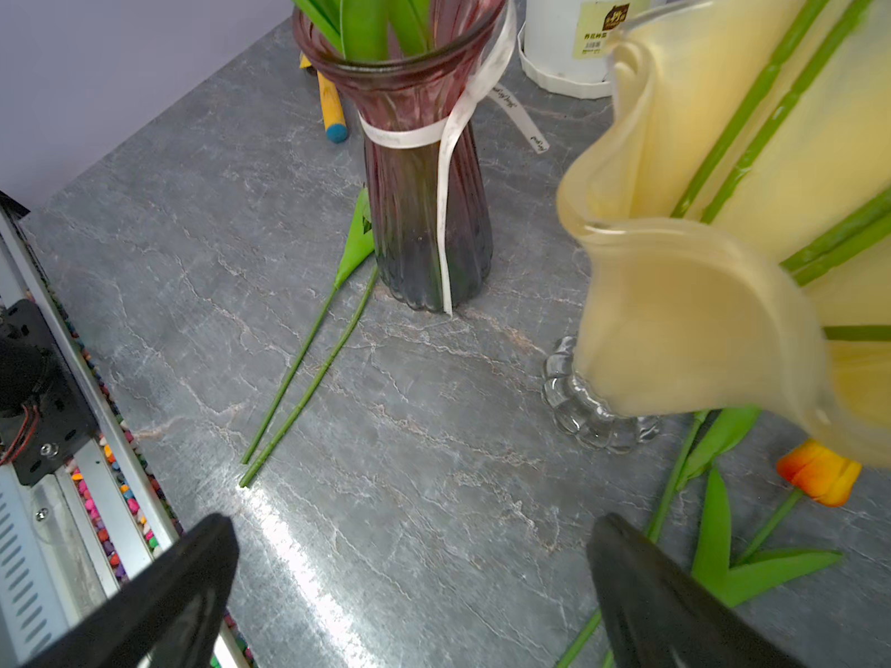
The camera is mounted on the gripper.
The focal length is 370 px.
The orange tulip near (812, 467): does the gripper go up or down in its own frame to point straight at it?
down
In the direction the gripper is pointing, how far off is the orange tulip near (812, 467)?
about 11.2 centimetres
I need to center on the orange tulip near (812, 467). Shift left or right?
right
